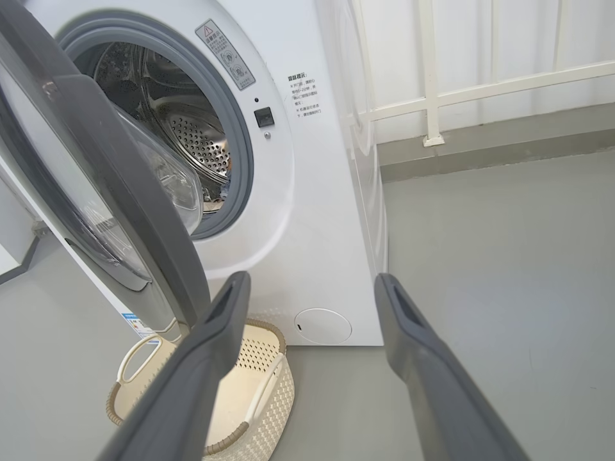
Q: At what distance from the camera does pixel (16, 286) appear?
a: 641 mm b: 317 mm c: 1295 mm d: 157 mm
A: c
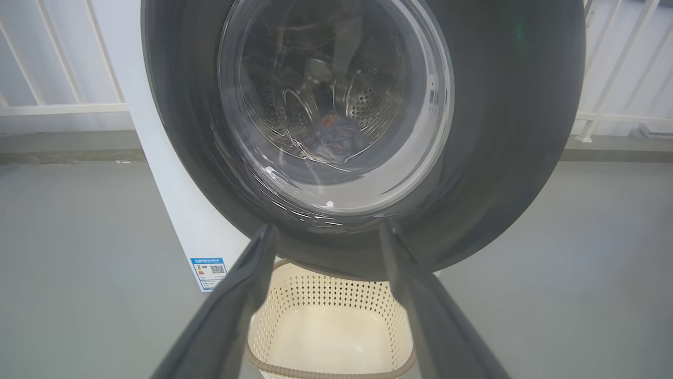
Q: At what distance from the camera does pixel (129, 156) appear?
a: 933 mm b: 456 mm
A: a
